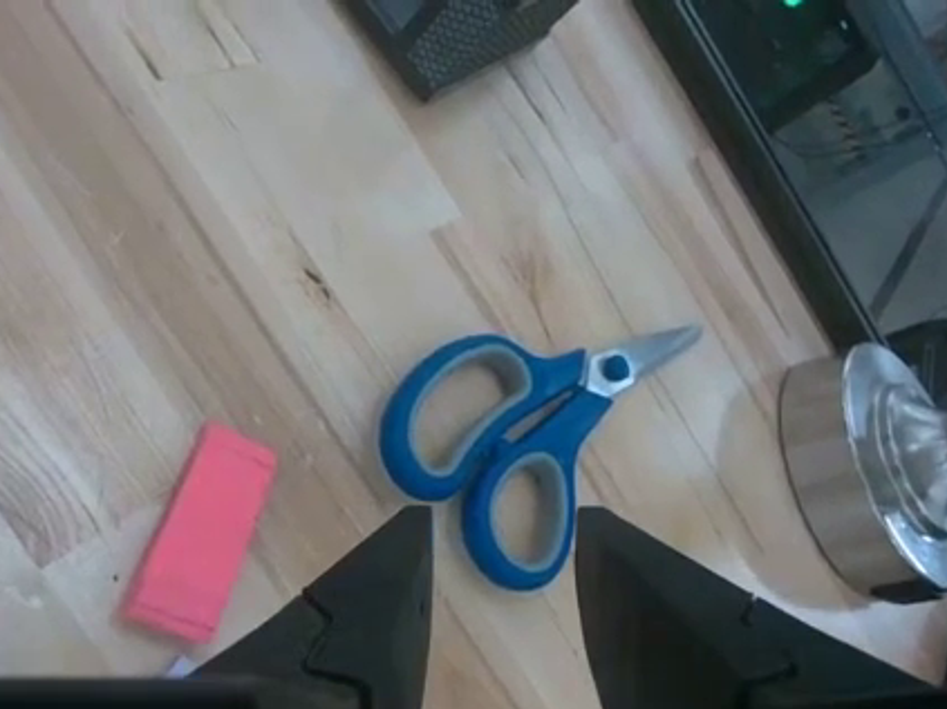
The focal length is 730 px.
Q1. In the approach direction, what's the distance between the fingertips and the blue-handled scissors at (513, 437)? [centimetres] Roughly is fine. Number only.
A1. 12

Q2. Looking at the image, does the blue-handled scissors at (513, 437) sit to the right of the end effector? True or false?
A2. True

